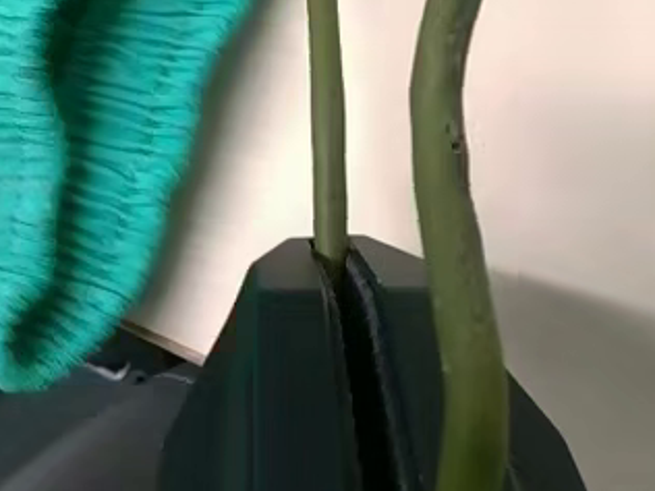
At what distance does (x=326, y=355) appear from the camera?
0.069 m

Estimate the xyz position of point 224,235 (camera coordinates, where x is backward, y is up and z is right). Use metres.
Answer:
(-0.146, 0.002, -0.019)

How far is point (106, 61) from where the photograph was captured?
0.449 ft

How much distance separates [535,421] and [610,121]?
0.071 meters

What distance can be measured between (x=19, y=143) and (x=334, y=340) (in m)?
0.085

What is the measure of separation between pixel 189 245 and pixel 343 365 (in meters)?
0.084

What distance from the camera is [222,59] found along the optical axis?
143 mm

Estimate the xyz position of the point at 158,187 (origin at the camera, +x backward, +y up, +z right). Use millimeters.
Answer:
(-138, 10, -29)

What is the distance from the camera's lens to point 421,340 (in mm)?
71

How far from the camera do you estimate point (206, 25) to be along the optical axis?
13.6 cm

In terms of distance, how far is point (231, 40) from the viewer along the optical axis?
14.2 cm

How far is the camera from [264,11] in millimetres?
140

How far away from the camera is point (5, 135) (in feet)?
0.438

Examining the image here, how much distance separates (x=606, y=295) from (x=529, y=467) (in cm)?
6.8

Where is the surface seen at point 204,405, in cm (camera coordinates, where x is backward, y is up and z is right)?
(-6.9, -1.3, -1.0)

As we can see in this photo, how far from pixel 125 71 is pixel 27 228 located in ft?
0.104

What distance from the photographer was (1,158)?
0.135 m
